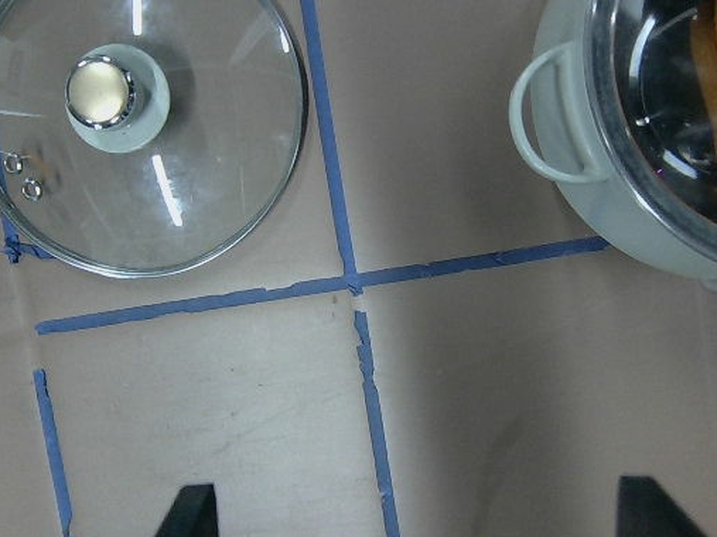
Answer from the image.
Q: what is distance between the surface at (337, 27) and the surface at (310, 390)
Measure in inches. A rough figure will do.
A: 10
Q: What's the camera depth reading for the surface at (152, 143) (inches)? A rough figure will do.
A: 18
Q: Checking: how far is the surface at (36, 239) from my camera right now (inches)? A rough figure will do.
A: 18
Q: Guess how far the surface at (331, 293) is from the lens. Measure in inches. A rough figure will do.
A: 18
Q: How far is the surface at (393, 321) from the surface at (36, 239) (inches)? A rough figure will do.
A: 10
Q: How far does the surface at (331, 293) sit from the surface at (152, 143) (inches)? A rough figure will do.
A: 6
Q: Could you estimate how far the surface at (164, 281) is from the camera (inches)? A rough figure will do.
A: 18
